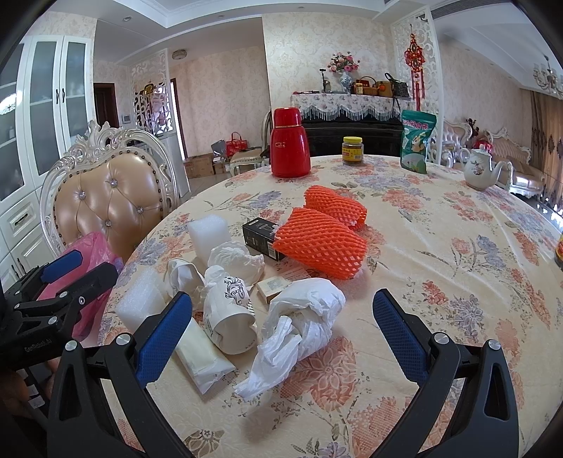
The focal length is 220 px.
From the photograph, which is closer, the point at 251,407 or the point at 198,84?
the point at 251,407

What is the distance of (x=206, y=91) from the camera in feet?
10.833

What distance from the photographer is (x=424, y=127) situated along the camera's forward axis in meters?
0.620

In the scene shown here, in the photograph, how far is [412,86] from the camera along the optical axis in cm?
188.5

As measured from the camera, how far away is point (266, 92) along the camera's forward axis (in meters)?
3.364

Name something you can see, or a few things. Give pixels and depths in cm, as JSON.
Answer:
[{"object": "black box", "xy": [260, 237], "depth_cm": 34.6}, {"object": "white plastic bag", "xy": [299, 327], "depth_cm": 17.7}, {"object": "desk", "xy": [439, 254], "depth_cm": 30.6}]

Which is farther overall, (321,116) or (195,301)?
(321,116)

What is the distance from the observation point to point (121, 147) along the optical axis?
1.747ft

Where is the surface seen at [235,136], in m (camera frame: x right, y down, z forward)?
(-0.892, -1.827, 3.786)

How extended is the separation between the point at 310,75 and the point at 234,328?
9.598ft

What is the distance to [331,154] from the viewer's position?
7.615ft

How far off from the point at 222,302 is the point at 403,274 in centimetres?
25.3

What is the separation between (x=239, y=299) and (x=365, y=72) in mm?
3111

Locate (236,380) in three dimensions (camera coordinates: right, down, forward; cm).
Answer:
(-4.6, 14.6, 17.6)

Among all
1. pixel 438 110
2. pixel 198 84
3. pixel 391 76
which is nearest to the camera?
pixel 438 110

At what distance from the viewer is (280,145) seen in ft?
2.180

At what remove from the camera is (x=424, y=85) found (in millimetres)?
1681

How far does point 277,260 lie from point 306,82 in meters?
2.746
